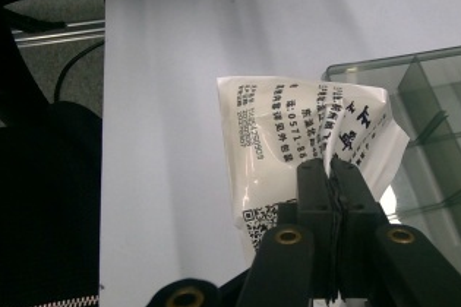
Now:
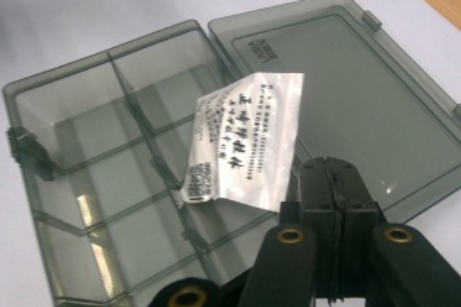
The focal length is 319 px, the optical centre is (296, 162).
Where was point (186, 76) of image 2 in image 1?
[448, 90]
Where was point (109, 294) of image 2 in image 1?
hidden
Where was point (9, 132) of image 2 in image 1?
hidden
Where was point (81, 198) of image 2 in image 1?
hidden
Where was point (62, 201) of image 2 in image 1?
hidden
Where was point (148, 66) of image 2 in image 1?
[429, 74]
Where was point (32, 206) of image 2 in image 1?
hidden
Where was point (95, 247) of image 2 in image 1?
hidden
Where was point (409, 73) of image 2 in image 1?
out of view
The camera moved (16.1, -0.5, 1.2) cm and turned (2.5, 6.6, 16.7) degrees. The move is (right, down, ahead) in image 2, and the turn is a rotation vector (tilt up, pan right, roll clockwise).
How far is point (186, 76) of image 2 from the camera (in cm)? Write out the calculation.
In image 1: (448, 90)
Lens distortion: small
Without the rotation = (448, 90) rotated by (-2.5, -6.6, -16.7) degrees = (381, 74)
Parallax in x = 381 - 186 = 195 px
Pixels from centre = 381 - 296 = 85 px
Depth = (focal length * move right - pixels from centre * move ahead) / parallax = (319 * 16.1 - 85 * 1.2) / 195 = (5135.9 - 102) / 195 = 5033.9 / 195 = 25.8 cm
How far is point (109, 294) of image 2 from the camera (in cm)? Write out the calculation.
In image 1: hidden, so can't triangulate
Depth ~ 18.3 cm
